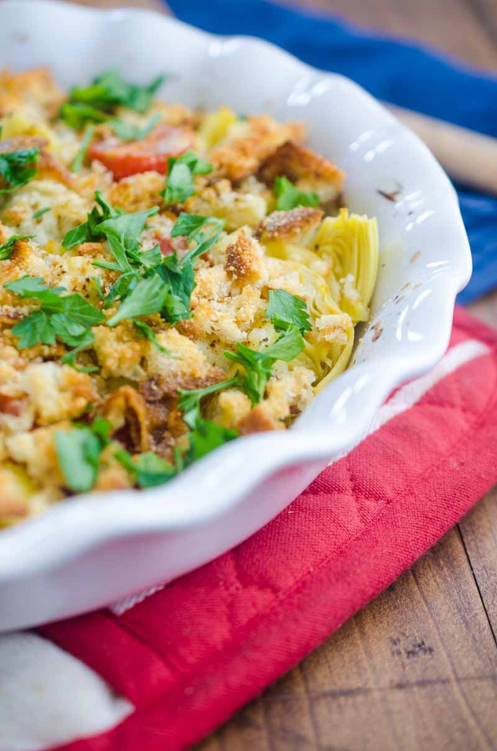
Q: In terms of distance from the camera, does the tomato slice @ x=142, y=151 exceed the parsley leaf @ x=54, y=315?
A: Yes.
Q: Give me the direct distance from the tomato slice @ x=142, y=151 to the parsley leaf @ x=54, y=315. Answer in a sentence.
A: In the real scene, the tomato slice @ x=142, y=151 and the parsley leaf @ x=54, y=315 are separated by 11.0 cm, point to point.
Q: camera to point x=51, y=178 distance pls
Answer in a sentence.
A: Seen from the camera, point x=51, y=178 lies at a depth of 42.5 cm.
Q: What distance is the herb garnish @ x=107, y=98 from the camera at? Answer in a sentence.
A: The estimated depth of the herb garnish @ x=107, y=98 from the camera is 48.6 cm.
Q: Is point x=123, y=160 less than 27 cm away from where the picture was taken?
A: No.
